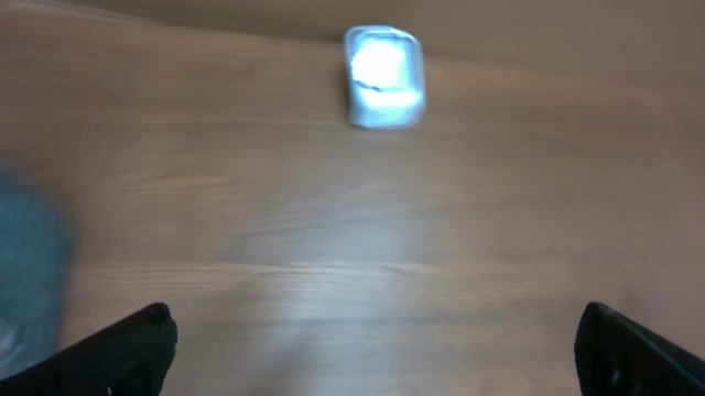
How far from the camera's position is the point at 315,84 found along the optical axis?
57.6cm

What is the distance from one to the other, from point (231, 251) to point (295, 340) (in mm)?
141

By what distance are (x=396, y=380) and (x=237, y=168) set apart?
1.162ft

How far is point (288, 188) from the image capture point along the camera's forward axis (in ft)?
1.675

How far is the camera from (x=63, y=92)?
497mm

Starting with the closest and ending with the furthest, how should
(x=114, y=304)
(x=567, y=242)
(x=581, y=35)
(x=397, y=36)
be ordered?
(x=114, y=304) → (x=397, y=36) → (x=567, y=242) → (x=581, y=35)

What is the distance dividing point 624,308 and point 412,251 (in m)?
0.345

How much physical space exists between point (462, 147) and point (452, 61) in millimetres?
175

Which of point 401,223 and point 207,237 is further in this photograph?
point 401,223

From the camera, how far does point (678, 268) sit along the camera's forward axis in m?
0.585

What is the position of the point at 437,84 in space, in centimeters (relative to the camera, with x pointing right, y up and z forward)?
(14.6, 20.0, 62.0)

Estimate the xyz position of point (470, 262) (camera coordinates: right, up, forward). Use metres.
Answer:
(0.172, -0.093, 0.524)

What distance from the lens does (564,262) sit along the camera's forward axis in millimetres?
552

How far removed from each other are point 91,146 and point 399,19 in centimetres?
49.1

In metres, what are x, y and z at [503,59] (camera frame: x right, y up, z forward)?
(0.278, 0.259, 0.659)

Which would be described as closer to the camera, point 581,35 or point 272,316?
point 272,316

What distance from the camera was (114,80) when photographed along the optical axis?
1.694 ft

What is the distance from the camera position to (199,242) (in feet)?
1.525

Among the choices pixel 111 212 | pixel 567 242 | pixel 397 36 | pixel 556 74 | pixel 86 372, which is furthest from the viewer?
pixel 556 74

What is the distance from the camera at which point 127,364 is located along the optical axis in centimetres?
7.8

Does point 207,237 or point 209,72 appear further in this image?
point 209,72

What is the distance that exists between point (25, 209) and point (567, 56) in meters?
0.857

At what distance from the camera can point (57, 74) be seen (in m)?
0.505
